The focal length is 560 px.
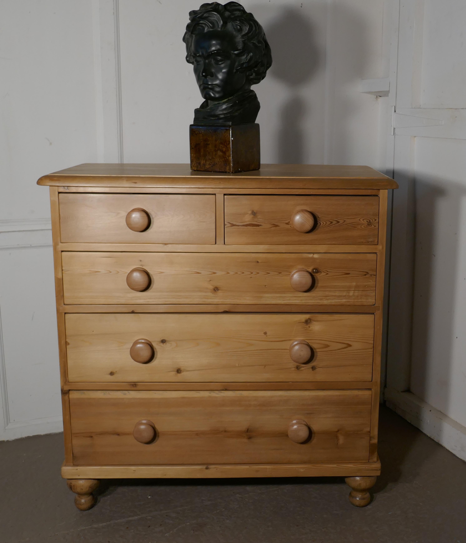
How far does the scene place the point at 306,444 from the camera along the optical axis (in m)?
1.83

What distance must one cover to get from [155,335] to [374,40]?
1.61 m

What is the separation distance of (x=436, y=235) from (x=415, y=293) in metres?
0.29

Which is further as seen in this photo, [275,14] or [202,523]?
[275,14]

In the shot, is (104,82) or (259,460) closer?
(259,460)

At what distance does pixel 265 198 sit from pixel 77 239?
58cm

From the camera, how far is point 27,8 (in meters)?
2.08

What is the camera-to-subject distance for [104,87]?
220cm

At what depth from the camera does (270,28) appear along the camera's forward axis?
2.32 metres

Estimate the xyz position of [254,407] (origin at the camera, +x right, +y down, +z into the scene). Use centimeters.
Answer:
(7, 44, 180)

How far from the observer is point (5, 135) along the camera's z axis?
2143 mm

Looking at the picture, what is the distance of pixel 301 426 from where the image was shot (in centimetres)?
179

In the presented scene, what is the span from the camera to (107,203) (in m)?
1.68

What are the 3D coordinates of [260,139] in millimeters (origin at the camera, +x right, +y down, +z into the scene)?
(119, -561, 2402)

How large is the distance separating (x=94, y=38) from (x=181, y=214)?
95cm

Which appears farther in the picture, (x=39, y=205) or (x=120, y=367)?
(x=39, y=205)

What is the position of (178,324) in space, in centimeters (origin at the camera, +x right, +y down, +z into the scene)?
(-17, 16, 175)

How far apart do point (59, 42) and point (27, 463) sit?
1612 millimetres

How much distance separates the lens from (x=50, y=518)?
1.86m

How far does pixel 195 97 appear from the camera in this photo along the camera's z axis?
2285 millimetres

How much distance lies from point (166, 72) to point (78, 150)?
1.54 feet
